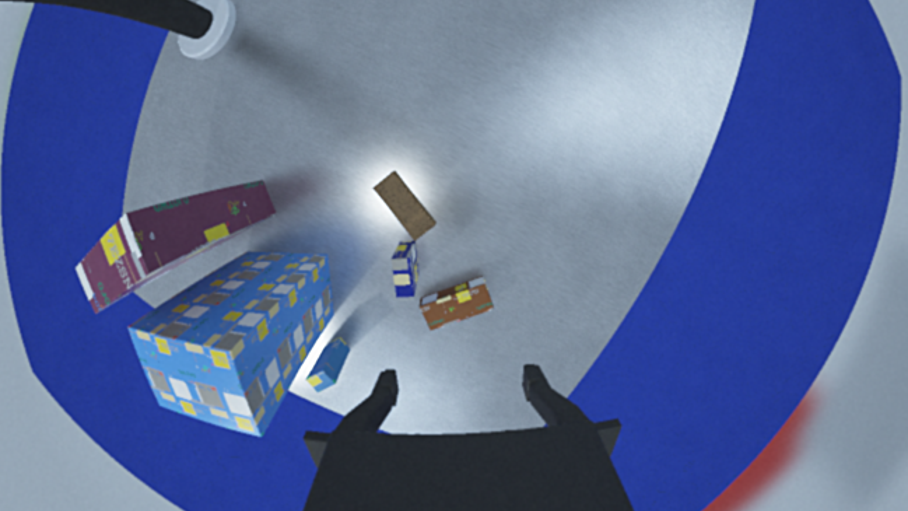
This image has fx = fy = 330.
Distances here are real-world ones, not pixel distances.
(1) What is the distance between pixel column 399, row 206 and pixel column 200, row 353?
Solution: About 0.235m.
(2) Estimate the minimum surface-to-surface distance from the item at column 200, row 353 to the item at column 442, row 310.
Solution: About 0.111m.
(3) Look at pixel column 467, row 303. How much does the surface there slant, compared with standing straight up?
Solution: About 90 deg.
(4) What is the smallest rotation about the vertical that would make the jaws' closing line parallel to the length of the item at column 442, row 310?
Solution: About 18 deg.
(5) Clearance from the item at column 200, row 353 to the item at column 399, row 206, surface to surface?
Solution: About 0.097m.
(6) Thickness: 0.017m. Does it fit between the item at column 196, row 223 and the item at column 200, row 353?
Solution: Yes.
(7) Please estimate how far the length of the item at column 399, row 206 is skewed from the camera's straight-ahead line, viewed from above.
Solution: About 33 deg.
